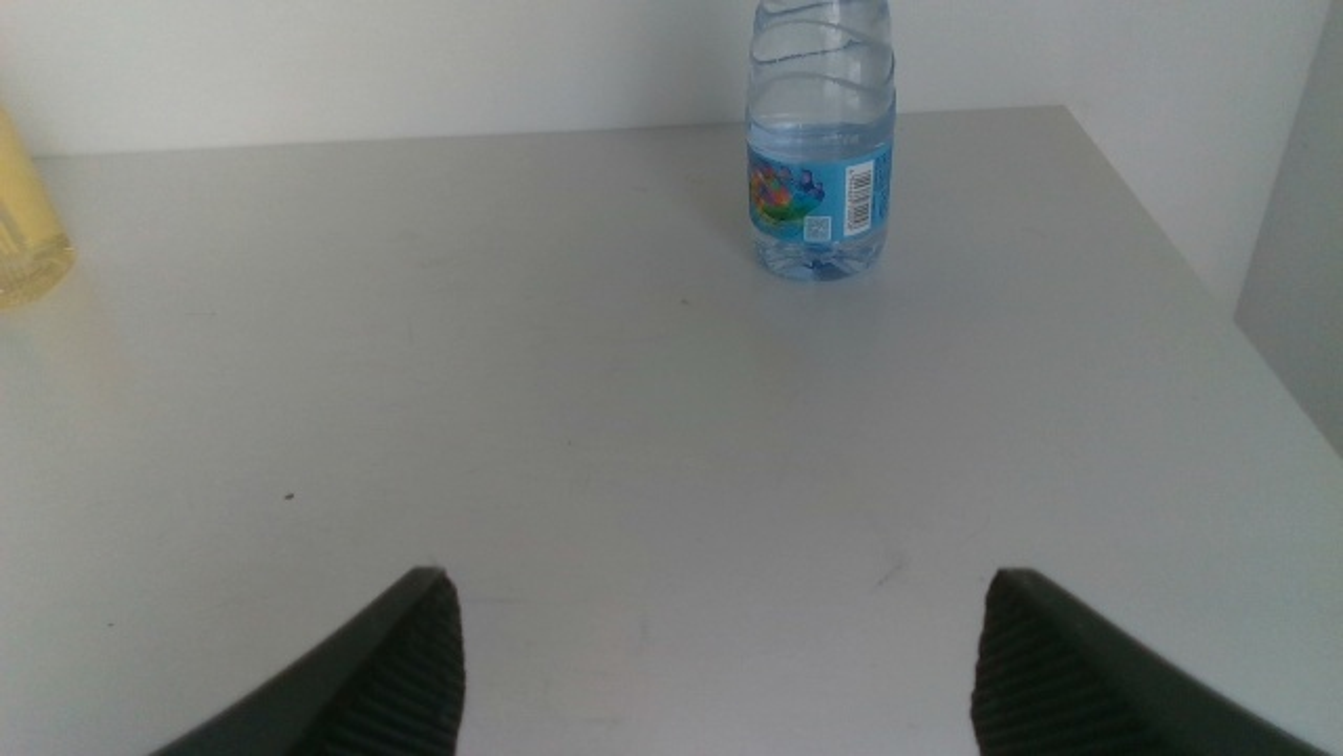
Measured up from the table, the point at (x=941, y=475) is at 0.0 cm.
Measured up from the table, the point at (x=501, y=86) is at 2.8 cm.
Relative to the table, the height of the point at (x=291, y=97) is 2.7 cm.
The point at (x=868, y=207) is 3.7 cm above the table.
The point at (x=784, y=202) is 4.2 cm above the table.
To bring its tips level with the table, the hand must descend 14.7 cm.
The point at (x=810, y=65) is 9.9 cm above the table.
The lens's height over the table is 24.4 cm.
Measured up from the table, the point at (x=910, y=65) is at 3.1 cm.
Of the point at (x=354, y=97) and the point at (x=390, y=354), the point at (x=354, y=97) is higher.
